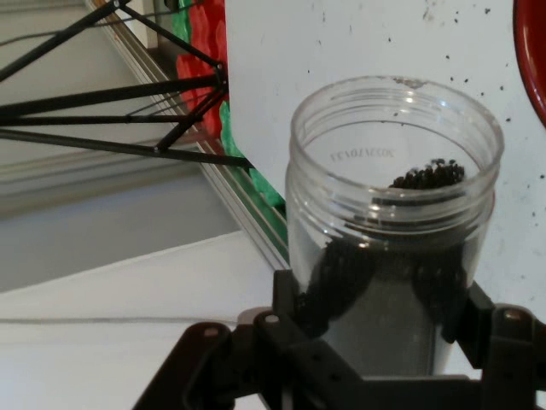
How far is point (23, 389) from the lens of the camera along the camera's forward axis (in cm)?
70.1

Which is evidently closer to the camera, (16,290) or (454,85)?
(454,85)

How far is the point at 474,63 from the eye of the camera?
13.75 inches

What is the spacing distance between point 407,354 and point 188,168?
107.0cm

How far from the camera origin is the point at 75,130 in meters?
1.270

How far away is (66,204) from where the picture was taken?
1068mm

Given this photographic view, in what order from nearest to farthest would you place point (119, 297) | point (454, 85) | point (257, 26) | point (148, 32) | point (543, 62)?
point (543, 62), point (454, 85), point (257, 26), point (119, 297), point (148, 32)

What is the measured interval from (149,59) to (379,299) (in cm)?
167.0

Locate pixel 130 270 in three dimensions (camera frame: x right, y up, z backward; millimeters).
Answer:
(-247, -113, -902)

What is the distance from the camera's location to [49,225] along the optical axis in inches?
39.63

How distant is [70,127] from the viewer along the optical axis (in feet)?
4.168

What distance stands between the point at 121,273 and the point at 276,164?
36.9cm

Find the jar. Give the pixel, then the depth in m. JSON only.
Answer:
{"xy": [393, 223], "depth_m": 0.131}

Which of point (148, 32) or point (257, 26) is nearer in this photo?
point (257, 26)

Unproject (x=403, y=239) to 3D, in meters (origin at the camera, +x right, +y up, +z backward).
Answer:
(0.033, -0.009, -0.132)

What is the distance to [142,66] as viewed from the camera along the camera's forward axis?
5.377 ft

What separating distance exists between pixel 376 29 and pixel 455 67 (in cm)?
9.8

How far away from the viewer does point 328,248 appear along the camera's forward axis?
0.464ft
